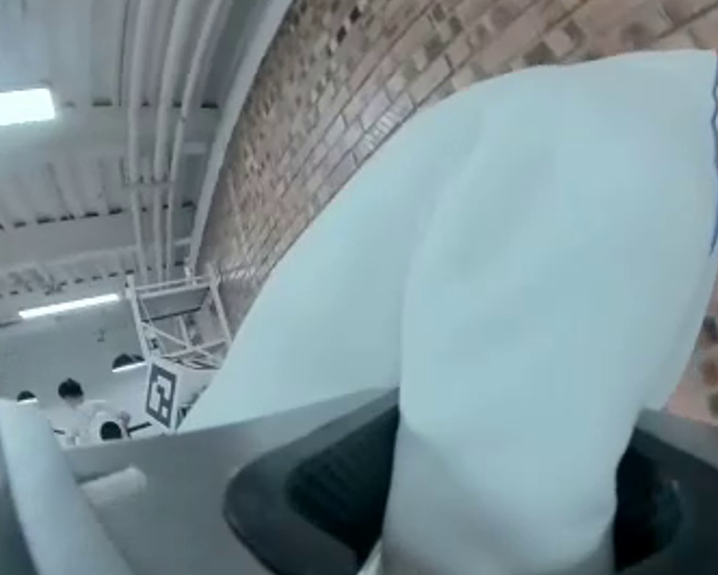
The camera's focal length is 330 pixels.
[request] How far does the camera sit from the point at <338, 42>? Use meters.
[reply] 0.81 m.
[request] How far does the camera sit from the point at <221, 253>? Use meters.
[reply] 2.36 m.
[request] How far does the camera sit from the point at <189, 273>? Use meters.
[reply] 2.61 m.
[request] How far does the camera sit from the point at <232, 52>? Use meters.
[reply] 1.61 m.
[request] How far does the camera sit from the point at <213, 122>? Use meters.
[reply] 2.13 m.
[request] How far does the camera sit from the point at <273, 50>? Use meters.
[reply] 1.19 m.
[request] What's the distance from my viewpoint to the point at <615, 50>? Use meters.
[reply] 0.28 m.
[request] If you measured straight from the point at <189, 273> to the point at <615, 50> with a ruler, what would you get? Use meters.
[reply] 2.85 m.
